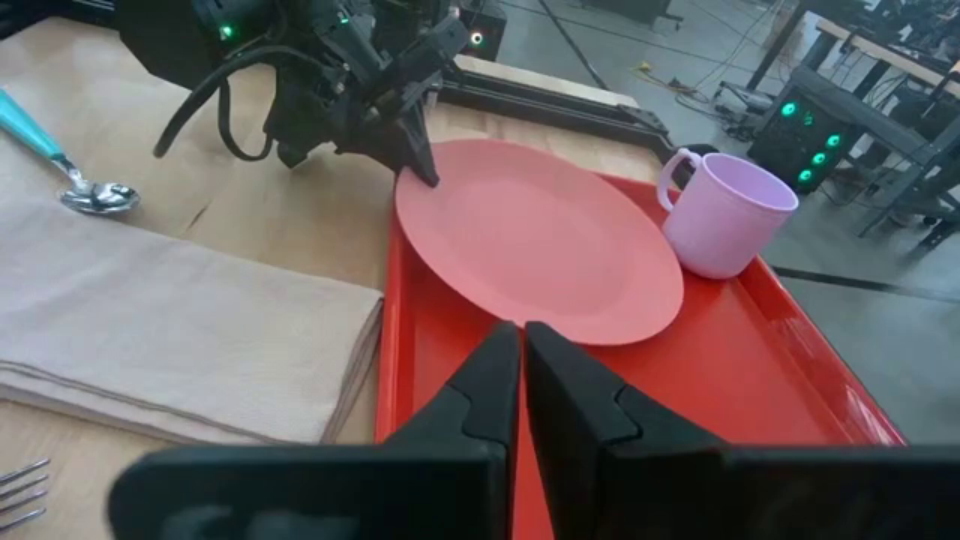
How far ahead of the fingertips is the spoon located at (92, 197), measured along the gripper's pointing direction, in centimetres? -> Still 20.7 centimetres.
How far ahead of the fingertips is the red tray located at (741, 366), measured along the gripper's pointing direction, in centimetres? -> Still 22.7 centimetres.
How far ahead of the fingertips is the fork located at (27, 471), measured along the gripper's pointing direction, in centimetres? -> Still 5.9 centimetres.
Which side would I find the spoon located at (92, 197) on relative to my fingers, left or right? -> left
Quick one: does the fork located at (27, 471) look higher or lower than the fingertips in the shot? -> In the shot, the fork located at (27, 471) appears lower than the fingertips.
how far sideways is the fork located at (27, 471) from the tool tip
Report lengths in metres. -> Something like 0.195 metres to the left.
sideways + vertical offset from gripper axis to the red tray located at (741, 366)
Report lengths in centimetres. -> Move the gripper 19.2 centimetres to the right and 14.6 centimetres down.
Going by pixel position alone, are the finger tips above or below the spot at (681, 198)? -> The finger tips appear below the spot at (681, 198) in the image.
